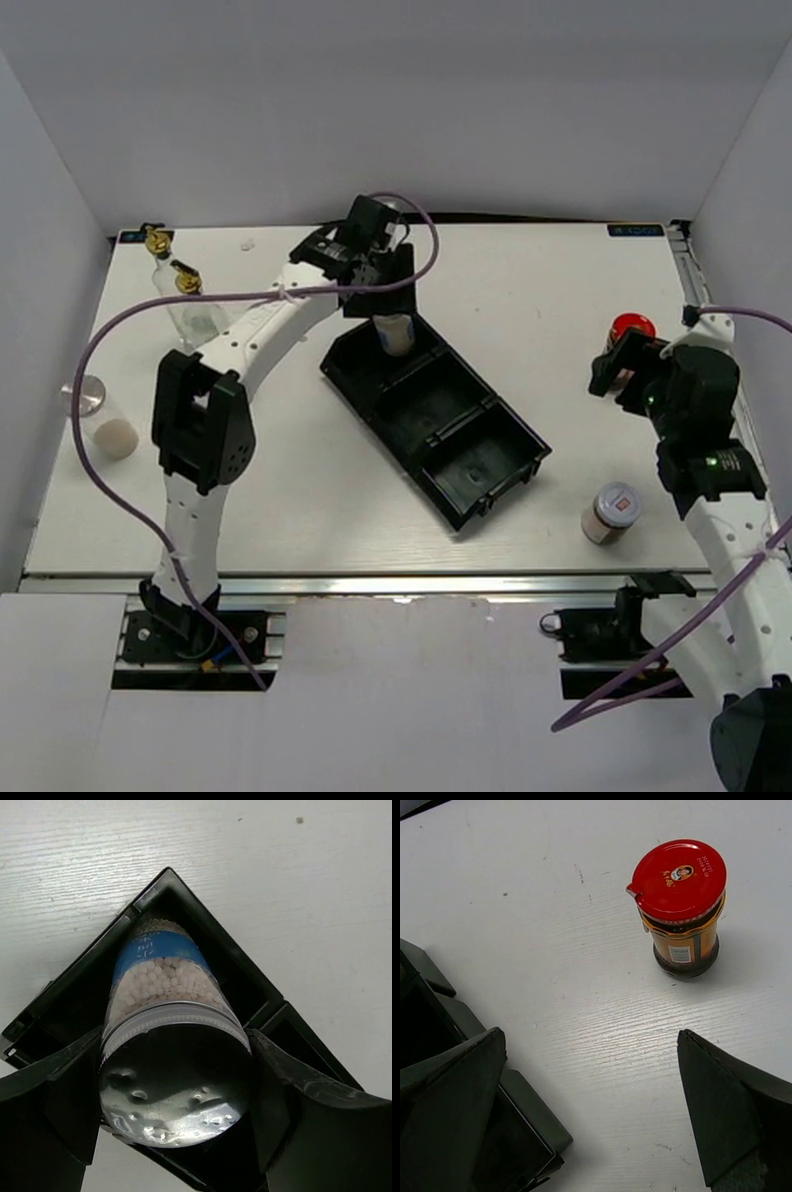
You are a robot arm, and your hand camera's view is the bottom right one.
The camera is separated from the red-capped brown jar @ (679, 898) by 22.0 cm.
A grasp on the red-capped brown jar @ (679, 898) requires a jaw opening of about 6.4 cm.
